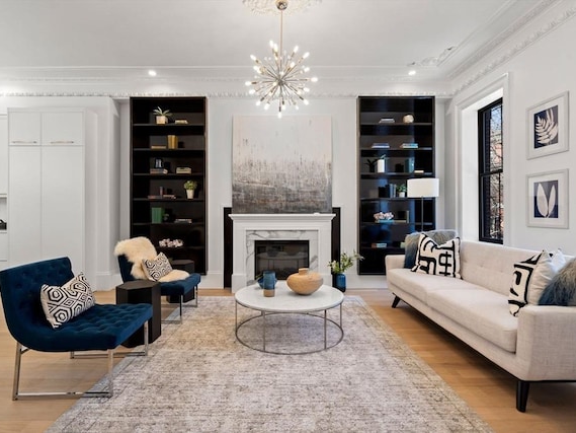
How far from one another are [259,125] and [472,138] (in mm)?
3120

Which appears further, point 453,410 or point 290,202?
point 290,202

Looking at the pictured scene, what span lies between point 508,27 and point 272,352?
13.4 ft

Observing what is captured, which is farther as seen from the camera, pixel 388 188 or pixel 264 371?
pixel 388 188

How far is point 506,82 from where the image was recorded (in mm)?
3609

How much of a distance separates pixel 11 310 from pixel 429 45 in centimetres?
478

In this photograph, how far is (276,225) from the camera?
15.6 ft

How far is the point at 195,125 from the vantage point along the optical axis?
476 centimetres

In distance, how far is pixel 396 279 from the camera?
12.2ft

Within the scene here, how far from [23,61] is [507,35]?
6.00 metres

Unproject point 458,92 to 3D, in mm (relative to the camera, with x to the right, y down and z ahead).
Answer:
(2489, -1811, 4707)

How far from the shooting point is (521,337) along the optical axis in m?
1.87

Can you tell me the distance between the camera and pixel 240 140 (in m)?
4.83

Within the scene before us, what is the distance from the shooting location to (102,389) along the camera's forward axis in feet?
6.64

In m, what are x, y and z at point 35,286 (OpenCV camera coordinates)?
(-1.70, 0.47, 2.11)

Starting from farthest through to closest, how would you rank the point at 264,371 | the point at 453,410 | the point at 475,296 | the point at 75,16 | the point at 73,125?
1. the point at 73,125
2. the point at 75,16
3. the point at 475,296
4. the point at 264,371
5. the point at 453,410

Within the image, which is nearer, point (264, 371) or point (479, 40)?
point (264, 371)

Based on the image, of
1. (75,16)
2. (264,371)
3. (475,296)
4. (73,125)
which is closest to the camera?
(264,371)

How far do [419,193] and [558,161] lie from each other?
5.07 ft

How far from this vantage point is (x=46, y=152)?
4422 mm

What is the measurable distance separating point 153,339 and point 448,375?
2390 millimetres

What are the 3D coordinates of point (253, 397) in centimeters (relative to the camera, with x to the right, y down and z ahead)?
(-22, 112, 196)

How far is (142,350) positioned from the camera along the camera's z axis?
263 cm
